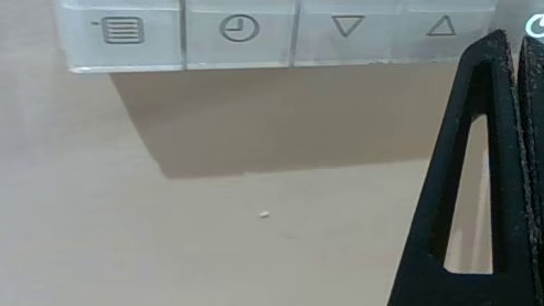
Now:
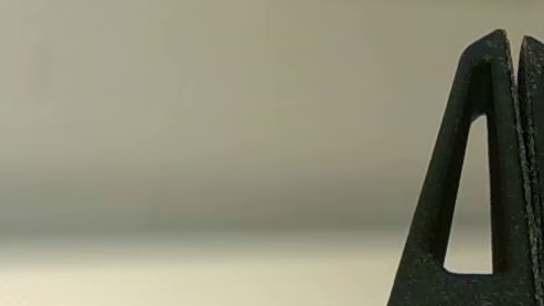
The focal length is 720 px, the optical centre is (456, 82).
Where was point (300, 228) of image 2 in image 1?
out of view
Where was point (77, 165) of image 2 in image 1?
out of view
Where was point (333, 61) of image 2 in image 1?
[204, 286]
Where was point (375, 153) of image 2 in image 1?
out of view
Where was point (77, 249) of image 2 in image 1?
out of view
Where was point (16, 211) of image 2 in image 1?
out of view
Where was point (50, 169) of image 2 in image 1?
out of view
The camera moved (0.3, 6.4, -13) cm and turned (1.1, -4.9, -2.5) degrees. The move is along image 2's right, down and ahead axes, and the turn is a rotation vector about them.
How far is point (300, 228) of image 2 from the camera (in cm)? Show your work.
In image 1: out of view, so can't triangulate
Depth ~ 38.9 cm
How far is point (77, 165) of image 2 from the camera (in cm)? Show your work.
In image 1: out of view, so can't triangulate
Depth ~ 32.9 cm
